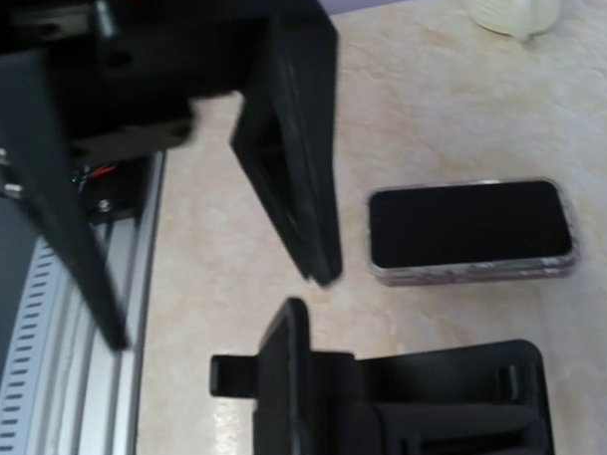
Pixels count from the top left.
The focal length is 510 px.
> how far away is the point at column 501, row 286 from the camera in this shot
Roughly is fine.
0.35 m.
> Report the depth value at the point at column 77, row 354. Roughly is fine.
0.38 m.
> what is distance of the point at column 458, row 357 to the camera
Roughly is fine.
0.18 m.
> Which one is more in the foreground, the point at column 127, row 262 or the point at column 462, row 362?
The point at column 462, row 362.
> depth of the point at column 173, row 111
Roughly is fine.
0.17 m.
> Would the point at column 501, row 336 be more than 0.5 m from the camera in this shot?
No.
